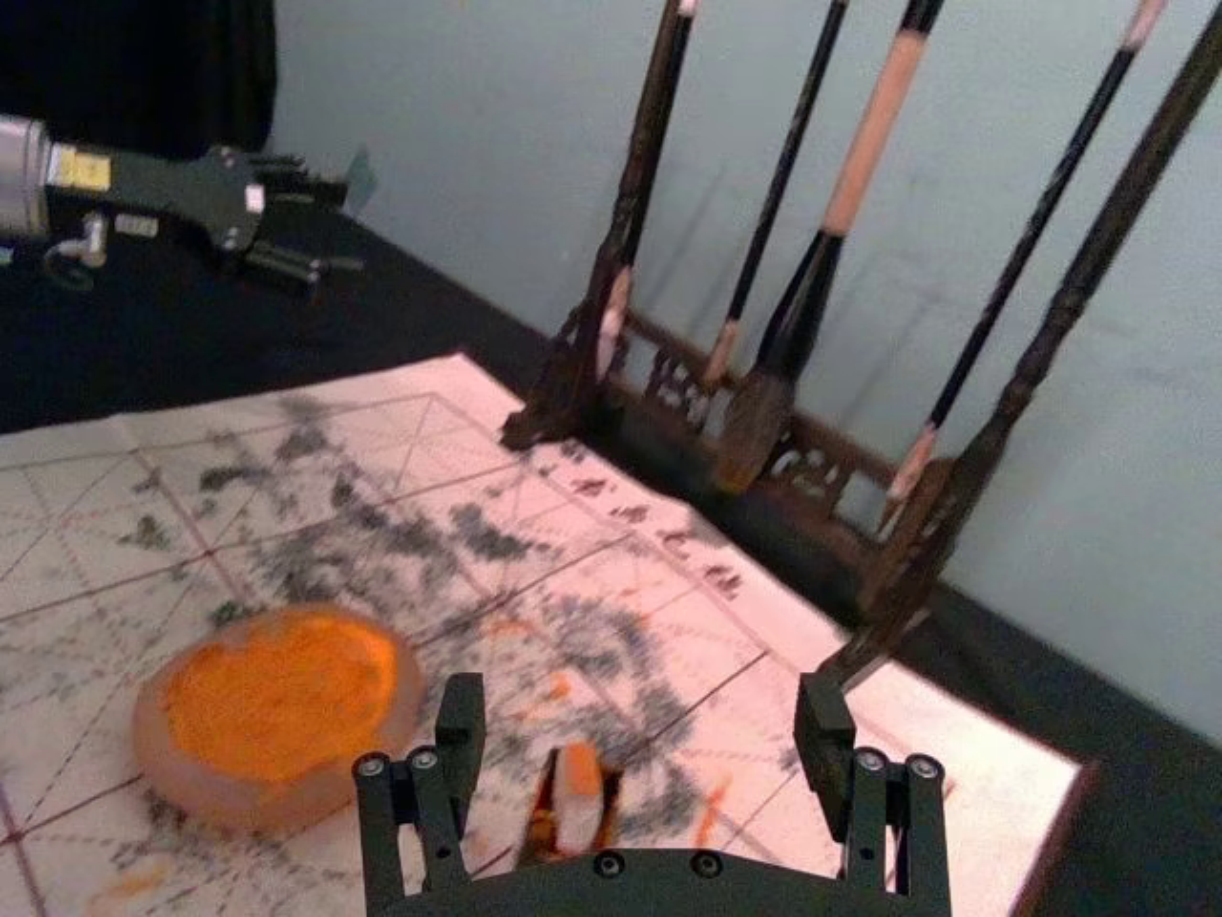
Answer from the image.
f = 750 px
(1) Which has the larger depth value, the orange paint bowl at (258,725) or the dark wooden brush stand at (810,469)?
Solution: the dark wooden brush stand
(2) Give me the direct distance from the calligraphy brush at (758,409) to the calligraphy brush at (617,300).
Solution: 12.8 cm
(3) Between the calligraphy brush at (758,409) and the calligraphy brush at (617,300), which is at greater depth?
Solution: the calligraphy brush at (617,300)
